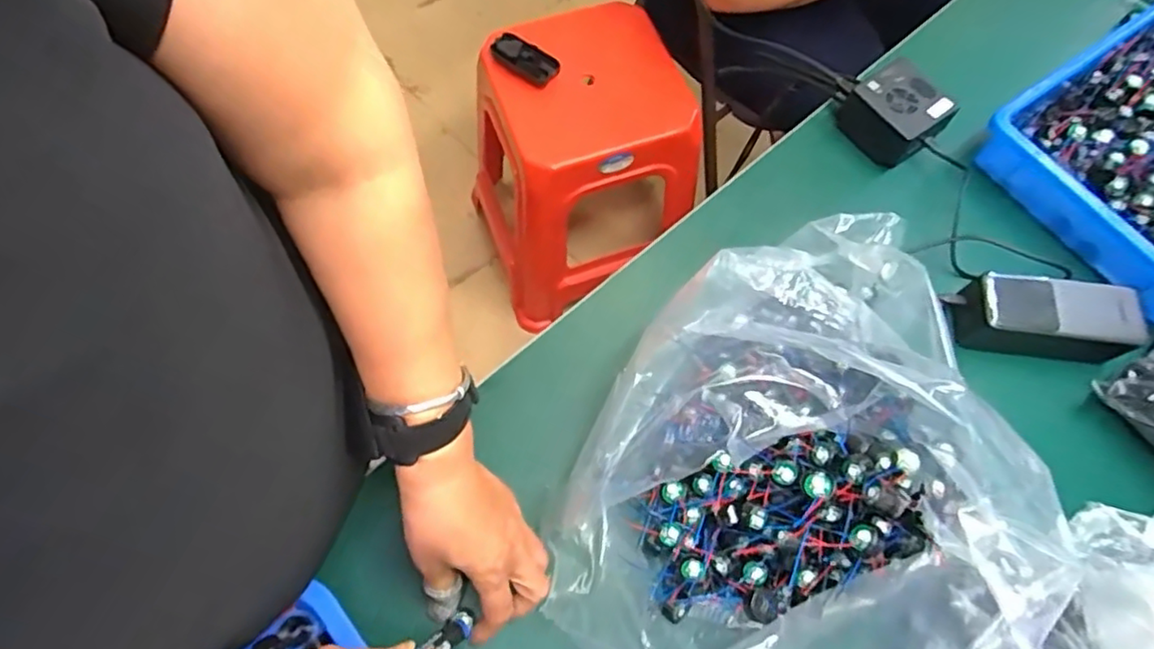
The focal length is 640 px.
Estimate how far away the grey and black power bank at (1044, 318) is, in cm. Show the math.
Edges: (943, 302), (1146, 324)
Physical span ≈ 16.9 cm
Apparent span = √((1146 - 943)² + (324 - 302)²) = 204 px
Depth = focal length × physical span / apparent span = 640 × 16.9 / 204 = 53.0 cm
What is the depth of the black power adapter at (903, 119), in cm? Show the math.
Edges: (858, 148), (927, 79)
Physical span ≈ 9.3 cm
Apparent span = √((927 - 858)² + (148 - 79)²) = 98 px
Depth = focal length × physical span / apparent span = 640 × 9.3 / 98 = 60.7 cm
